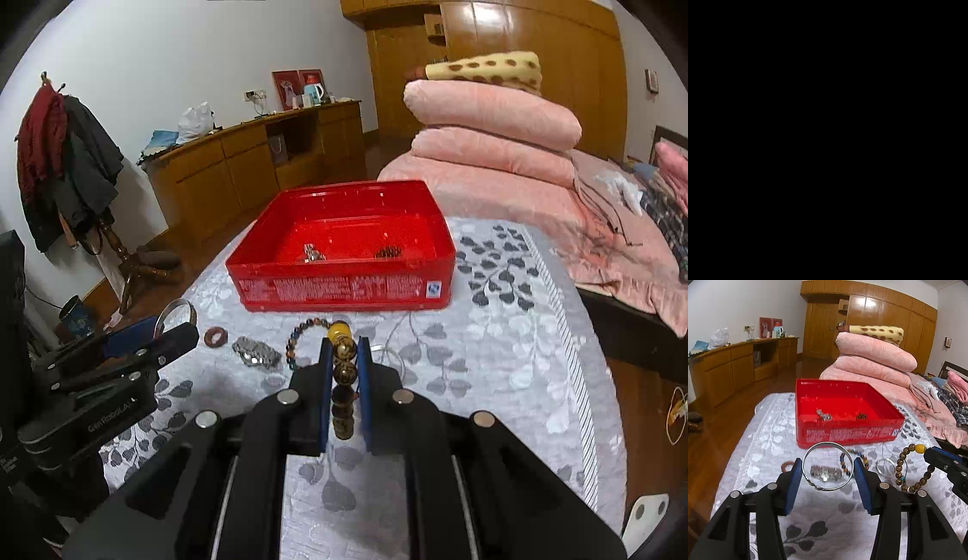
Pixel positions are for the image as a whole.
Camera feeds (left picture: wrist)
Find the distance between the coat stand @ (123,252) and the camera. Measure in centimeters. 111.1cm
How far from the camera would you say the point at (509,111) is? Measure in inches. 23.0in
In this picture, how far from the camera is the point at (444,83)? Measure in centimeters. 66.9cm
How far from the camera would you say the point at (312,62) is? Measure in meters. 2.144m
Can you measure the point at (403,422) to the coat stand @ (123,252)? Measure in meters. 1.671m
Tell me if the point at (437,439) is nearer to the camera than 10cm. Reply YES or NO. YES
